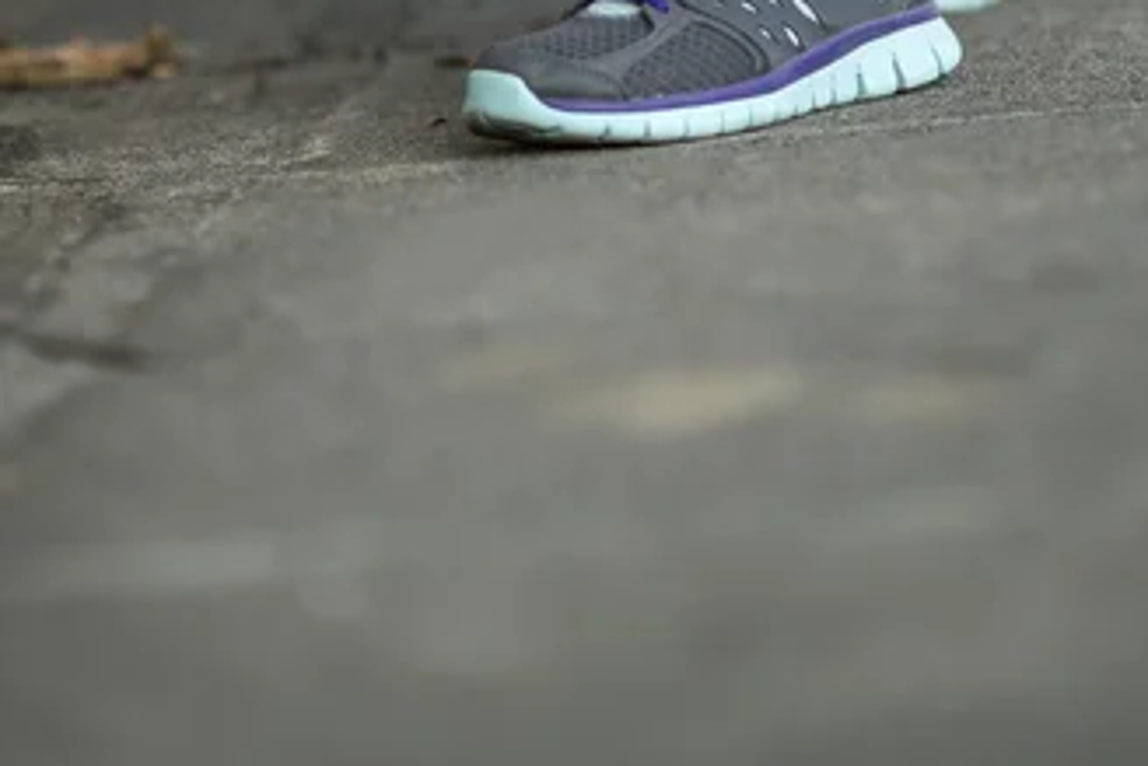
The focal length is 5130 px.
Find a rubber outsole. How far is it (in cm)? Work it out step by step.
Position in the image: (715, 117)
Edges: (470, 127), (960, 61)
Size in pixels = √((960 - 470)² + (127 - 61)²) = 494 px
Real size ≈ 23.4 cm
Depth = focal length · real size / size in pixels = 5130 · 23.4 / 494 = 243.0 cm
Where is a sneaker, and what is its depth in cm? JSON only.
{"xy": [722, 22], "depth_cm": 242.6}
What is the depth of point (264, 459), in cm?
195.8
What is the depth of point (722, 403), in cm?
196.9
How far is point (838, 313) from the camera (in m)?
2.045
